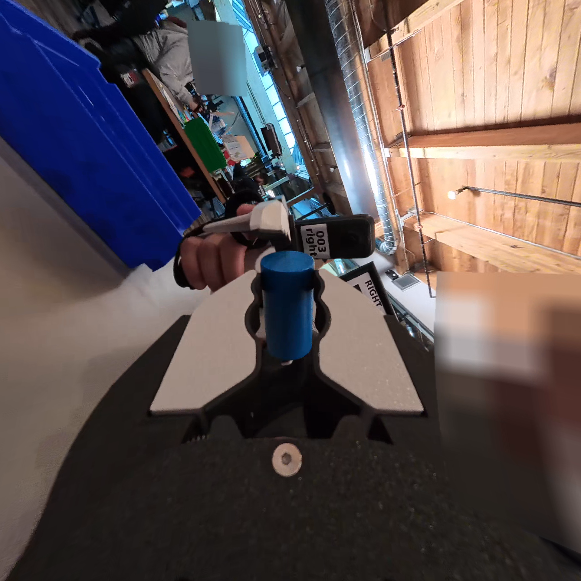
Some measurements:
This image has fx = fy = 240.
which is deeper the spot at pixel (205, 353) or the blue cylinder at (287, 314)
The blue cylinder at (287, 314)

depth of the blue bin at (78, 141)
0.287 m

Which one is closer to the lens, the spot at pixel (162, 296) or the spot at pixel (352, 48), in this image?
The spot at pixel (162, 296)

